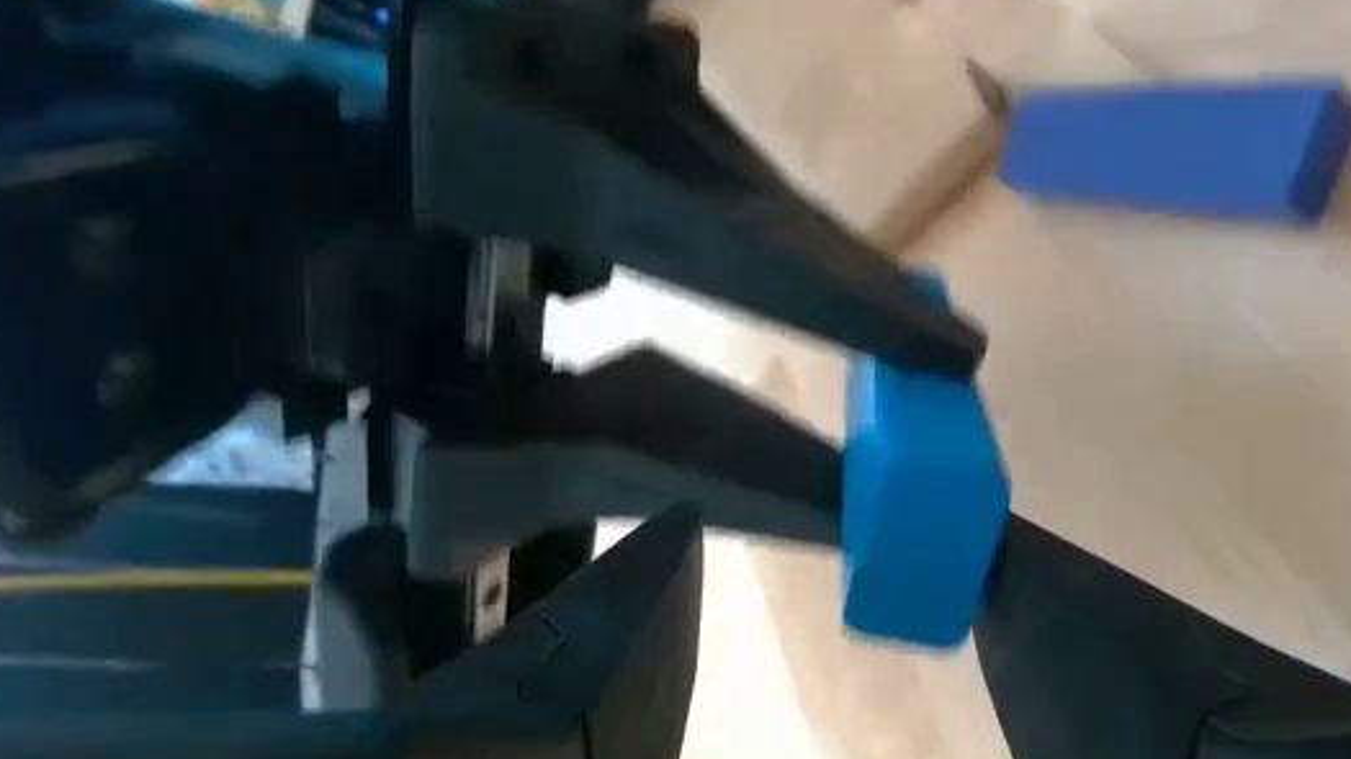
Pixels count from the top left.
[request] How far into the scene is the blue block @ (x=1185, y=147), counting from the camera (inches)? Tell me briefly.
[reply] Close to 6.8 inches.
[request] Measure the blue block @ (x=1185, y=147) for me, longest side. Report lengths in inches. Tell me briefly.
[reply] Somewhere around 3.1 inches.
